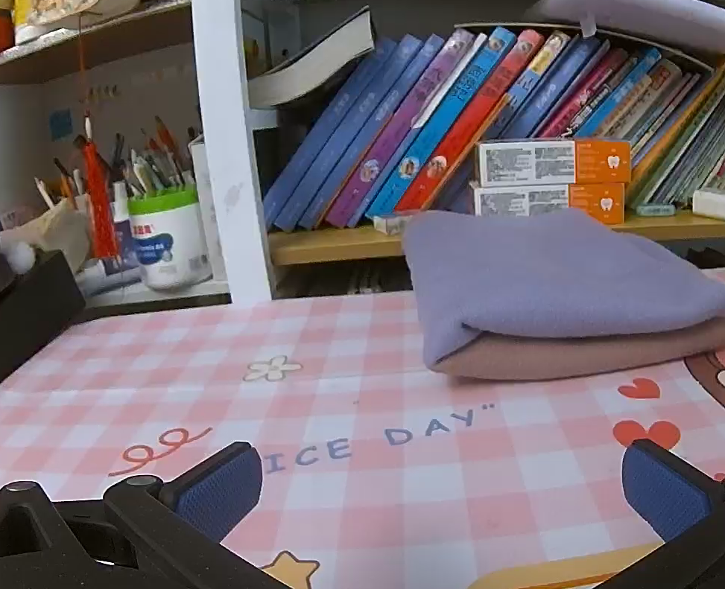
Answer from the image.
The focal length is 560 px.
Estimate depth: the surface at (487, 81). A rough figure will do. Answer: 511 millimetres
Estimate depth: the surface at (627, 138). A rough figure will do. Answer: 505 millimetres
Estimate depth: the surface at (442, 354). A rough figure will do. Answer: 290 millimetres
Estimate depth: the surface at (695, 357). A rough figure will do. Answer: 298 millimetres
Estimate depth: the surface at (222, 181). A rough figure will do. Answer: 469 millimetres
Estimate depth: the surface at (229, 581). A rough figure will do. Answer: 67 millimetres
Would the surface at (164, 539) be more than 44 millimetres from the camera in this shot? Write 1 for yes and 0 for no. Answer: 1
